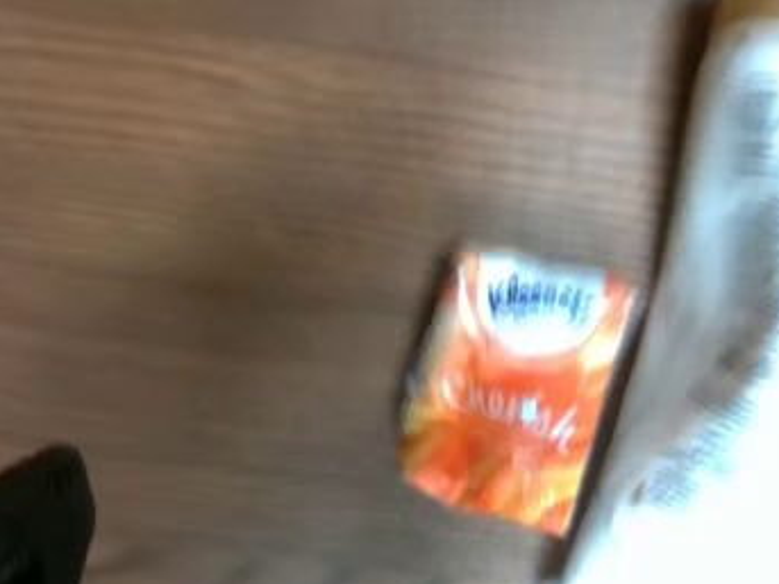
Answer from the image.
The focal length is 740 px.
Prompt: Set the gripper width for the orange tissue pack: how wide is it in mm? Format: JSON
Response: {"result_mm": 51}

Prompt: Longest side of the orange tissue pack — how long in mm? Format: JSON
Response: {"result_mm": 73}

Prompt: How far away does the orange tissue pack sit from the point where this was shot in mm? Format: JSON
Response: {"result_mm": 200}

